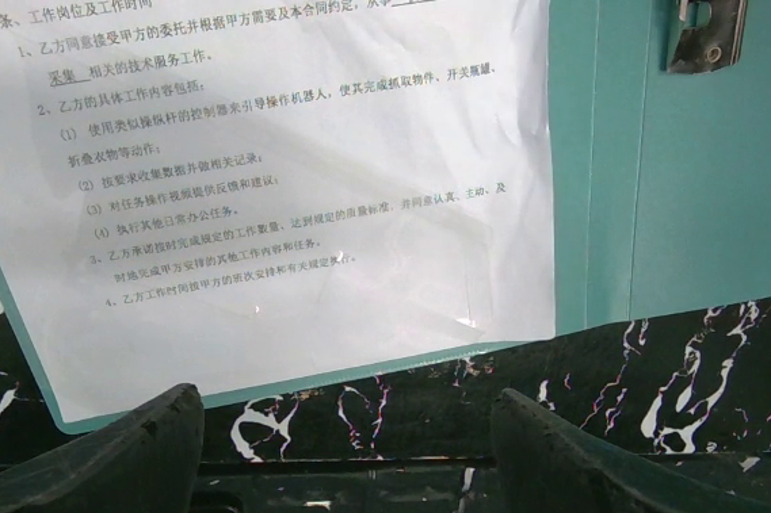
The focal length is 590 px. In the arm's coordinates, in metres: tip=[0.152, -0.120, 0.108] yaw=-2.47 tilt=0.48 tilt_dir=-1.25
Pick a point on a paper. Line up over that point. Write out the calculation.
Paper: at (251, 169)
Where the gripper would land: (305, 278)
Gap right in the picture: about -0.018 m
Gap up in the picture: about 0.043 m
Picture right, in the arm's axes = (cos(yaw), sin(yaw)) = (cos(-2.47), sin(-2.47)) = (-0.783, -0.622)
Picture up, in the arm's axes = (-sin(yaw), cos(yaw)) = (0.622, -0.783)
Move = gap right * picture right + gap up * picture up = -0.018 * (-0.783, -0.622) + 0.043 * (0.622, -0.783) = (0.041, -0.022) m
Goal = tip + move = (0.152, -0.120) + (0.041, -0.022) = (0.193, -0.142) m
Length of the move = sqrt(0.041^2 + (-0.022)^2) = 0.047 m
Lined up to begin with (within 0.02 m)? 0.047 >= 0.02, so no
